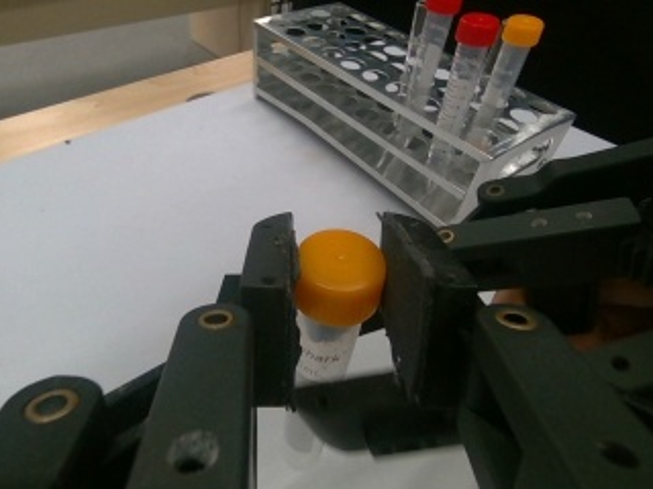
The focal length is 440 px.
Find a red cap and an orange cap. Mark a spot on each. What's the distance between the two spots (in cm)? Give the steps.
Red cap: at (480, 25), depth ≈ 23.4 cm
Orange cap: at (341, 280), depth ≈ 8.4 cm
Difference in the image plane ≈ 15.3 cm
Depth difference = 23.4 - 8.4 = 15.0 cm
Total distance = √(difference in the image plane² + depth difference²) = √(15.3² + 15.0²) = 21.4 cm
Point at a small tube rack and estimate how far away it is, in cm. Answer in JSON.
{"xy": [329, 51], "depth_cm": 35.1}
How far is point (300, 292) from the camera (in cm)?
8.6
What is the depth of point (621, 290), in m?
0.125
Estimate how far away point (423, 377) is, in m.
0.078
